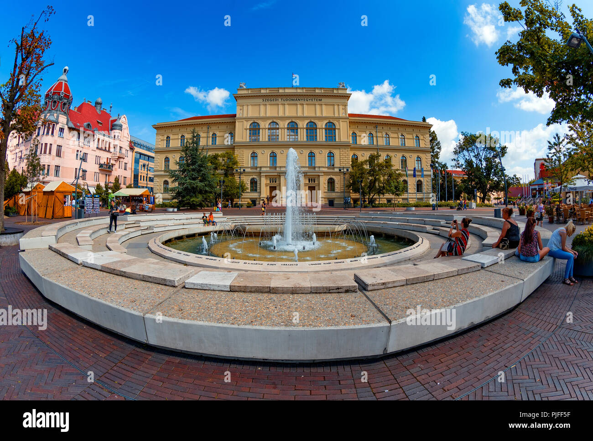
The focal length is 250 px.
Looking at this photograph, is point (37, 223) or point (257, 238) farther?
point (37, 223)

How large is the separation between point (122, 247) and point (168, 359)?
7.56m

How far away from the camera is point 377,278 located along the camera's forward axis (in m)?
4.10

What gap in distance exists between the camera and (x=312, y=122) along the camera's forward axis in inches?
1873

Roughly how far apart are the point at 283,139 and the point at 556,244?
150 feet

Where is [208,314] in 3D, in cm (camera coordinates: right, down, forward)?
(-106, 112, 304)

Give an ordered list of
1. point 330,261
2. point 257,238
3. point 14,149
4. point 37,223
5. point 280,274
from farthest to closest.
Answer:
point 14,149 > point 37,223 > point 257,238 > point 330,261 > point 280,274

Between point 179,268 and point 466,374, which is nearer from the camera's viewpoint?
point 466,374

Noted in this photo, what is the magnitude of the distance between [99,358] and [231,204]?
42.0 meters

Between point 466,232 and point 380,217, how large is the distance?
43.1 feet

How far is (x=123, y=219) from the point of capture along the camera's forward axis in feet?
56.4

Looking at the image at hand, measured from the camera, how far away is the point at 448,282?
4.21 m

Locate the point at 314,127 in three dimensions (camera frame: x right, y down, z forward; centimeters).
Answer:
(347, -1751, 4766)

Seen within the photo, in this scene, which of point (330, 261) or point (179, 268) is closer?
point (179, 268)

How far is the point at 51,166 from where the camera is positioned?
152 ft

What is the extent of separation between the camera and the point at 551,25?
9.35 meters

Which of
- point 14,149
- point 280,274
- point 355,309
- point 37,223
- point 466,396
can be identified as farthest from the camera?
point 14,149

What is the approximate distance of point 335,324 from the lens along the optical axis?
9.15ft

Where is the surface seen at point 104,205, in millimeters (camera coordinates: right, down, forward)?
(-36009, -2862, 47562)

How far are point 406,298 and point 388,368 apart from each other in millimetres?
1064

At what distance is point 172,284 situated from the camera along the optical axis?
4.07 m

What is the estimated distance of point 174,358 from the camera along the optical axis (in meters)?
2.96
